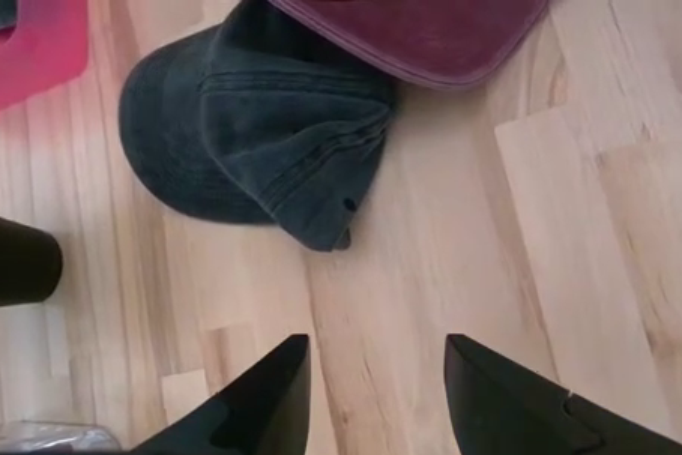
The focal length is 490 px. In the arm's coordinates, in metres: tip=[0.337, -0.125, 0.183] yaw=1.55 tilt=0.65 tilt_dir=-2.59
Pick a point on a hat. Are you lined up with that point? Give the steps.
Hat: at (257, 110)
Going straight down, the gripper lands at: (480, 363)
Offset right in the picture ≈ -0.113 m
Offset up in the picture ≈ 0.149 m
Picture right, in the arm's axes = (cos(yaw), sin(yaw)) = (cos(1.55), sin(1.55)) = (0.021, 1.000)
Picture up, in the arm's axes = (-sin(yaw), cos(yaw)) = (-1.000, 0.021)
Move = offset right · picture right + offset up · picture up = -0.113 · (0.021, 1.000) + 0.149 · (-1.000, 0.021) = (-0.151, -0.110) m
New position = tip + move = (0.337, -0.125) + (-0.151, -0.110) = (0.186, -0.235) m
Length of the move = √((-0.151)² + (-0.110)²) = 0.187 m
Lined up (within 0.02 m)? 0.187 ≥ 0.02, so no
